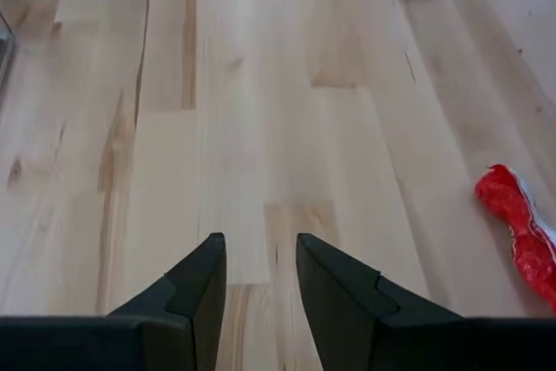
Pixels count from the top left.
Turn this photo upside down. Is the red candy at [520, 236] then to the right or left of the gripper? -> left
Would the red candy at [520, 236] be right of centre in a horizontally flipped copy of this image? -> no
